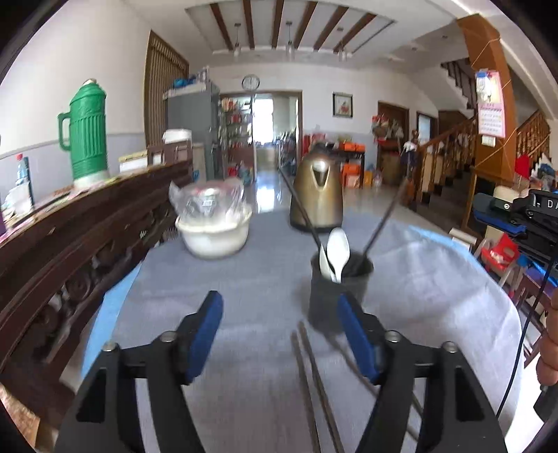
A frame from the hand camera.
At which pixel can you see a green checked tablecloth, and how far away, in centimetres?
This image doesn't seem to have a green checked tablecloth in it.
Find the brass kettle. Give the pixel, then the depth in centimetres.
<316, 188>, 53 centimetres
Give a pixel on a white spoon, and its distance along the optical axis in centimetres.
<337, 253>, 28 centimetres
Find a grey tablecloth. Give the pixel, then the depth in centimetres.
<244, 272>, 42 centimetres
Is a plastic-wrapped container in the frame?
Yes
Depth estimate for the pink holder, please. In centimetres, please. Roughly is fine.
This photo doesn't show any pink holder.
